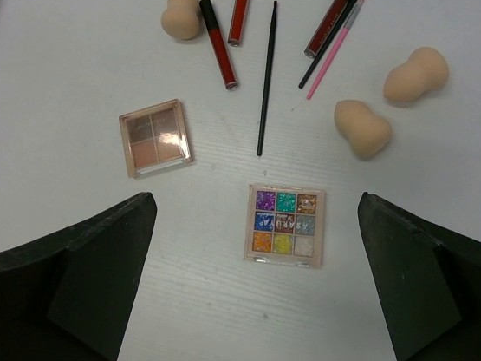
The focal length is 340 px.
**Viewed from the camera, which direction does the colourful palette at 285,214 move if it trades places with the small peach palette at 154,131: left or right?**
left

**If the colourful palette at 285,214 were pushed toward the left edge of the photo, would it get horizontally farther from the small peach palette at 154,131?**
no

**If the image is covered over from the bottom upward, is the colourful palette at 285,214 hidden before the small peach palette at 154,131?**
yes

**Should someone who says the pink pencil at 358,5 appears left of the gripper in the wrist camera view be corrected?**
yes

